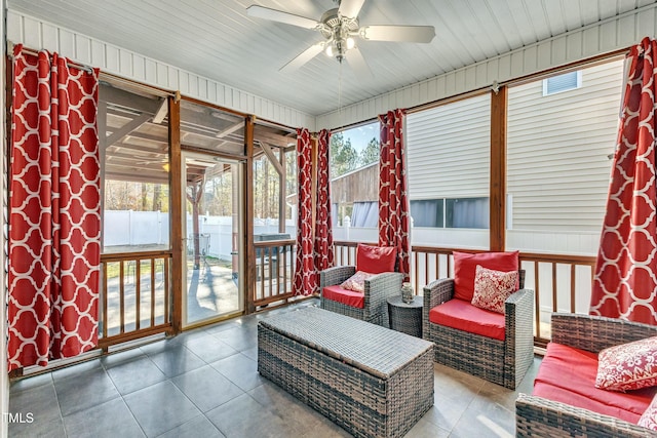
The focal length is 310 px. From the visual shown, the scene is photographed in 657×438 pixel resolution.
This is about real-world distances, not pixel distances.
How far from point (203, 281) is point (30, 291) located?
1547 mm

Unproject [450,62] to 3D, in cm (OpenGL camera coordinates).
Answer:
(126, 162, -319)

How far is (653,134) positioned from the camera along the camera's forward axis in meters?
2.27

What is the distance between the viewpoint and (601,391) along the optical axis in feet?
5.00

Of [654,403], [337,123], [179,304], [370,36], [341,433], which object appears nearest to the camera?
[654,403]

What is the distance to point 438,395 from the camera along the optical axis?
2234mm

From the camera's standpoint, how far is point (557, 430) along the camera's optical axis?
1214 mm

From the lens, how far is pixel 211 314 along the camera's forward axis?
3.72 meters

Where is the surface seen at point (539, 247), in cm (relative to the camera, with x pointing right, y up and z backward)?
(292, -40, -427)

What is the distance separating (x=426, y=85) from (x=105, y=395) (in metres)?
4.19

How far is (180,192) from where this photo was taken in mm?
3344

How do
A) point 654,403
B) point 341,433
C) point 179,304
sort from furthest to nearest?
point 179,304 > point 341,433 > point 654,403

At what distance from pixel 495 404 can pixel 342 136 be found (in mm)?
3741

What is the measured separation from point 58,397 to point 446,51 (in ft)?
14.2

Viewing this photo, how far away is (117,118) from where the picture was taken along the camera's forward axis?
9.77 feet

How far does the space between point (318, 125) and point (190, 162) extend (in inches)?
81.5

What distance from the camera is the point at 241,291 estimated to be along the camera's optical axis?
13.1 feet

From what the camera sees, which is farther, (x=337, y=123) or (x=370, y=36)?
(x=337, y=123)

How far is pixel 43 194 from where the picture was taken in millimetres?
2428

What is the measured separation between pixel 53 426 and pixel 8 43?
2770 mm

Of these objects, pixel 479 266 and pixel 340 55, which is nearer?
pixel 340 55

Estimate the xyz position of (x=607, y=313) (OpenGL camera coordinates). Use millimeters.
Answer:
(2222, -753, -2461)
